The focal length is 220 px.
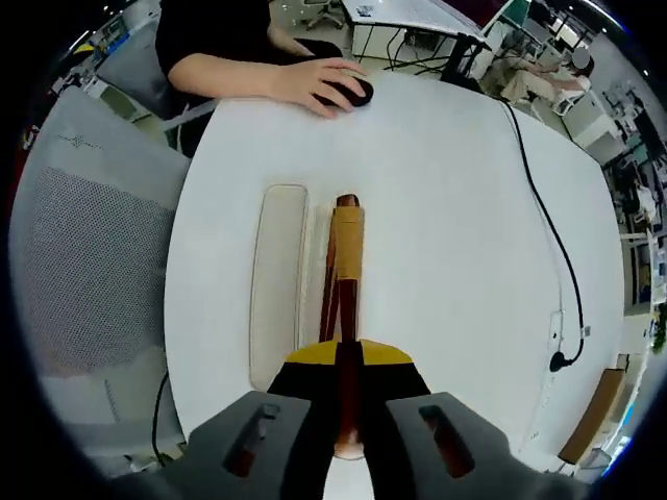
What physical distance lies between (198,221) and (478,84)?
2.299 m

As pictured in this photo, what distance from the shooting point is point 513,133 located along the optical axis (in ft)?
0.992

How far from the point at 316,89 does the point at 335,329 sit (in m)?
0.305

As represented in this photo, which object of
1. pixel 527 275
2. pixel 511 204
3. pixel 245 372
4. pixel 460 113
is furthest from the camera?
pixel 460 113

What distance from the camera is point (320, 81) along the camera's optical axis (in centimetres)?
24.8

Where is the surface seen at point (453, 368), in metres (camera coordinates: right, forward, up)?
(0.129, 0.207, -0.148)

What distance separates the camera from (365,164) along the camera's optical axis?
0.860 feet

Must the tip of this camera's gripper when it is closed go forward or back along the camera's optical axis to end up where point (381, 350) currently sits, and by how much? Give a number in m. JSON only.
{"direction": "back", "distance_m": 0.037}

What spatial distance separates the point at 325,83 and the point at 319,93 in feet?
0.089

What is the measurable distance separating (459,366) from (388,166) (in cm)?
26.3

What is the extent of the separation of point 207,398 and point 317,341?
0.572 feet

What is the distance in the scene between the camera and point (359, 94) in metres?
0.260

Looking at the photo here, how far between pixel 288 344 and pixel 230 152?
0.261m

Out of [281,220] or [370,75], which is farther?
[370,75]

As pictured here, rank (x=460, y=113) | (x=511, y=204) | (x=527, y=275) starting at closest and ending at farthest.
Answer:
(x=527, y=275), (x=511, y=204), (x=460, y=113)

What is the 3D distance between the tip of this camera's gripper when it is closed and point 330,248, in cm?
11.3

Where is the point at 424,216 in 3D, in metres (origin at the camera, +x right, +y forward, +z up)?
(0.095, 0.249, 0.032)

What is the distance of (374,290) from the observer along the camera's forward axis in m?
0.227

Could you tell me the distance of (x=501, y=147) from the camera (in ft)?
0.947

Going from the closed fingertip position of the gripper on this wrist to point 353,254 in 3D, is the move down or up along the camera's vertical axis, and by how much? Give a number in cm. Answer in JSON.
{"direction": "up", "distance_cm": 4.8}

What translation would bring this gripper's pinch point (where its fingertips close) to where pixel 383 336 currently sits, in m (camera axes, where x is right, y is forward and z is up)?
(0.029, 0.087, -0.043)

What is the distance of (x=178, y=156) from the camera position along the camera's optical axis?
0.775 feet

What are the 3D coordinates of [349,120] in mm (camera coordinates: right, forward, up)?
(7, 280, 176)

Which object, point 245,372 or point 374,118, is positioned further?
point 374,118

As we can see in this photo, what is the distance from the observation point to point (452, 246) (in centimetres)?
24.1

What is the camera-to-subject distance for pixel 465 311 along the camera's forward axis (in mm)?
223

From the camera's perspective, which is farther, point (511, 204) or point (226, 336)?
point (511, 204)
